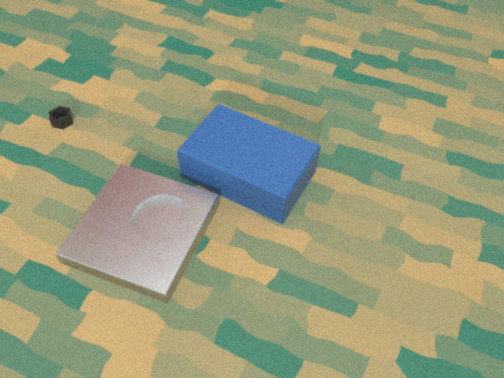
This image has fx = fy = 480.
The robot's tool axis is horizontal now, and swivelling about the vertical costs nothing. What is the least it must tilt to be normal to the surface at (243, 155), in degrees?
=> 90°
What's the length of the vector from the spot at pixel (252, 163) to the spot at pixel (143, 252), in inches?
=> 3 in
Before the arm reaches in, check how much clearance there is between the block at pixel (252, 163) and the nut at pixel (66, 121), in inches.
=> 3 in
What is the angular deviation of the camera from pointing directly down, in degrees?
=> 38°
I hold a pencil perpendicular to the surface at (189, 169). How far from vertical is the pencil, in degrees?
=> 90°
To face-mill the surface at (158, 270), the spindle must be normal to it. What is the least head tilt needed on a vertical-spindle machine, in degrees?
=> 0°
